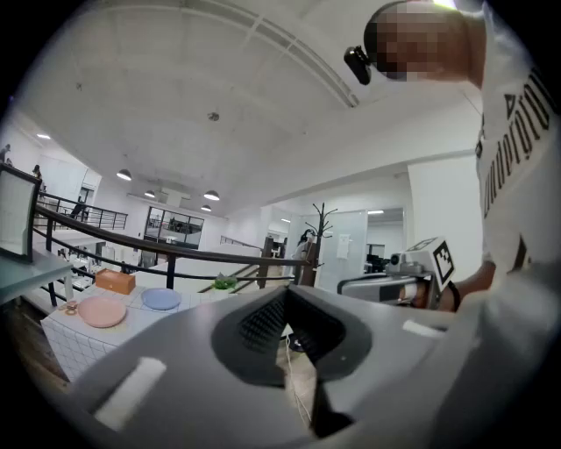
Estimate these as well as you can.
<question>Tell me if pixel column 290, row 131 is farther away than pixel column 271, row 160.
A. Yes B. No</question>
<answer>B</answer>
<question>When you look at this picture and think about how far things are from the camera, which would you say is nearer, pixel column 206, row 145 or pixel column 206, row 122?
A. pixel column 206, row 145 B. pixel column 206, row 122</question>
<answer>B</answer>
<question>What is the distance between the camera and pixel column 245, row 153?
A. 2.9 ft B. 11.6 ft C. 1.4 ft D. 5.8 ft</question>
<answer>B</answer>
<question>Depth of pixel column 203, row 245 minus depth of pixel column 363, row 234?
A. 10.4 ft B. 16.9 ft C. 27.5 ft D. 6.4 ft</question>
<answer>A</answer>
